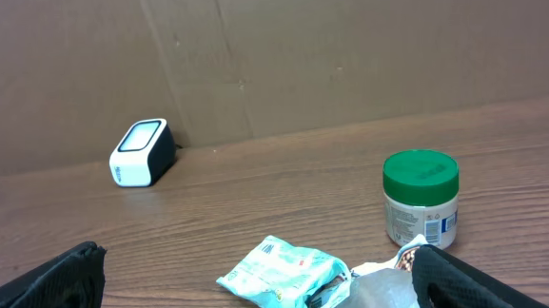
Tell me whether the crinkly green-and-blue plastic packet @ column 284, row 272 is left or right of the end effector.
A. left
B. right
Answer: B
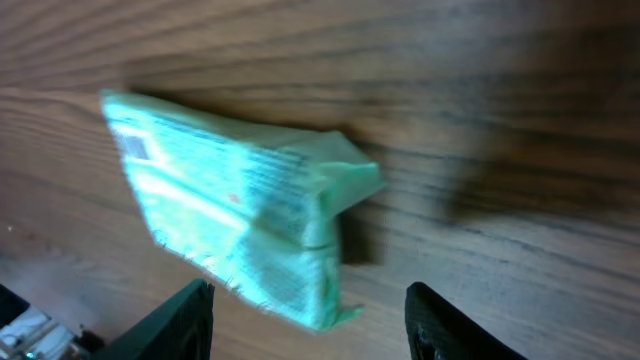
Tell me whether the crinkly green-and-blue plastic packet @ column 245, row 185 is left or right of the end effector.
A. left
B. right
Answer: A
